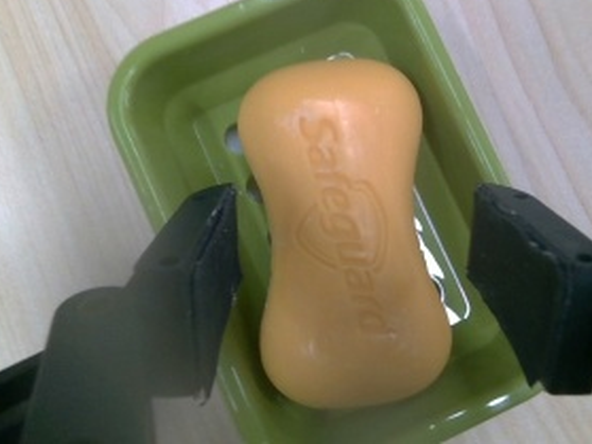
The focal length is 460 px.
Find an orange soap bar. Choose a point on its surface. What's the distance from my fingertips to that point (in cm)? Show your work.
Where the fingertips would meet: pixel (351, 215), depth ~ 11.2 cm
Orange soap bar: pixel (355, 330), depth ~ 11.1 cm
Forward = object depth - fingertip depth = 11.1 - 11.2 = -0.1 cm
Right of the fingertips ~ 0.1 cm
Down from the fingertips ~ 2.7 cm
Total distance = sqrt(forward**2 + right**2 + down**2) = sqrt((-0.1)**2 + 0.1**2 + 2.7**2) = 2.7 cm
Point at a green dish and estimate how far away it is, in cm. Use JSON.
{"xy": [344, 11], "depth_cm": 13.9}
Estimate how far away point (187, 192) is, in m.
0.136
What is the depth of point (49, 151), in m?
0.155
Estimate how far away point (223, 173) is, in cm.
14.7
